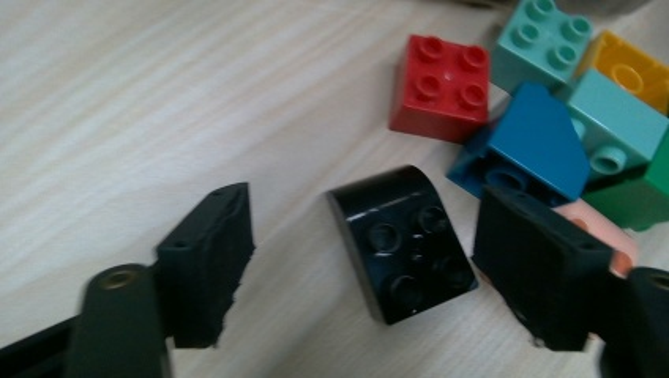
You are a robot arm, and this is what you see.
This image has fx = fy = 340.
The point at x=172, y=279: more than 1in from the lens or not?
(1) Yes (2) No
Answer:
1
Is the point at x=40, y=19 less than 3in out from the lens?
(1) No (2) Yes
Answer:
1
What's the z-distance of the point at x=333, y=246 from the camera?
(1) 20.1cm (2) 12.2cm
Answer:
2
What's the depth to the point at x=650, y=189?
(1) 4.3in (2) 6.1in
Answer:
1
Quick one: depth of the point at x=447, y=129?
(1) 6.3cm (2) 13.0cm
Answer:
2
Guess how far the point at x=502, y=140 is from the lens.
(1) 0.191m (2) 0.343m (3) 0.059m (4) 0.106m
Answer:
4
